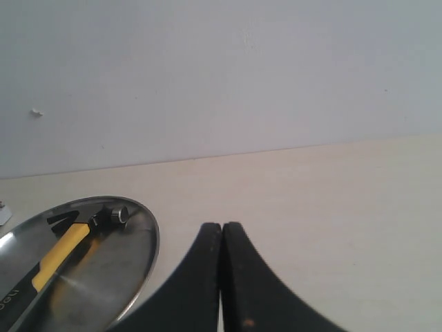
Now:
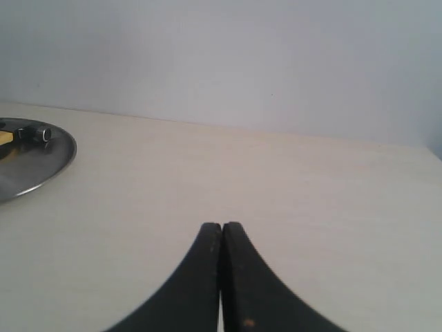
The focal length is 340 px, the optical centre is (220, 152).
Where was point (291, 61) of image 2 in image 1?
[405, 44]
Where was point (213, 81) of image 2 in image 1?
[297, 98]
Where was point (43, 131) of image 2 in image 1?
[118, 212]
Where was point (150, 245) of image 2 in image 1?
out of view
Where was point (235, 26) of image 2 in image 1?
[315, 21]
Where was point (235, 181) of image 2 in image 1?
[370, 244]
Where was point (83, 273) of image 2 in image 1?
out of view
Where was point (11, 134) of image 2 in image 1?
[86, 225]
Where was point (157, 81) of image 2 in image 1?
[227, 114]
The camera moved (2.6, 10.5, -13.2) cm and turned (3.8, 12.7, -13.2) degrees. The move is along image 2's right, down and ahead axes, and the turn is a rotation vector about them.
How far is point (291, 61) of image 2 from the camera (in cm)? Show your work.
Match in image 1: (405, 44)
Lens distortion: small
With the camera's turn undone = (405, 44) rotated by (-3.8, -12.7, 13.2) degrees = (330, 109)
Shift in y = 109 - 61 = 48 px
Pixels from centre = 109 - 152 = -43 px
Depth = (focal length * move down - pixels from centre * move ahead) / shift = (340 * 10.5 - (-43) * (-13.2)) / 48 = (3570 - 567.6) / 48 = 3002.4 / 48 = 62.6 cm
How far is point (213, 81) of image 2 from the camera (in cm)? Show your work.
Match in image 1: (297, 98)
Lens distortion: small
With the camera's turn undone = (297, 98) rotated by (-3.8, -12.7, 13.2) degrees = (228, 132)
Shift in y = 132 - 81 = 51 px
Pixels from centre = 132 - 152 = -20 px
Depth = (focal length * move down - pixels from centre * move ahead) / shift = (340 * 10.5 - (-20) * (-13.2)) / 51 = (3570 - 264) / 51 = 3306 / 51 = 64.8 cm
